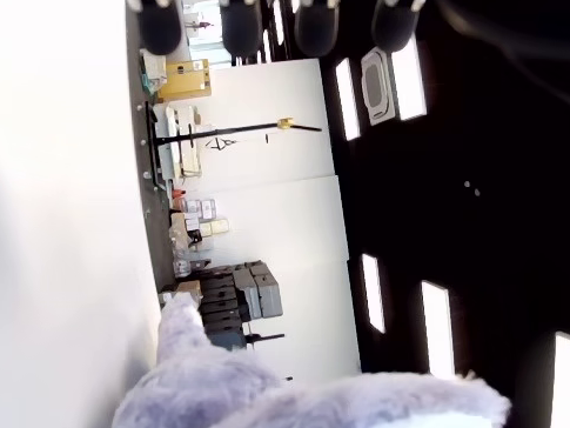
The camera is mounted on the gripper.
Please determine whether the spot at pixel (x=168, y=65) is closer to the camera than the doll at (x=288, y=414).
No.
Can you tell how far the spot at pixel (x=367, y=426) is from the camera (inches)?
4 inches.
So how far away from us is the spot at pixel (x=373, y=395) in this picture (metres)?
0.12 metres.
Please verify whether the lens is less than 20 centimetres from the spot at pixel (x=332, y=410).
Yes.
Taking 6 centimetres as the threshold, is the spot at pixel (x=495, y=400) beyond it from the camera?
Yes.
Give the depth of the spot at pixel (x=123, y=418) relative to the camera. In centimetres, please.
18 centimetres.
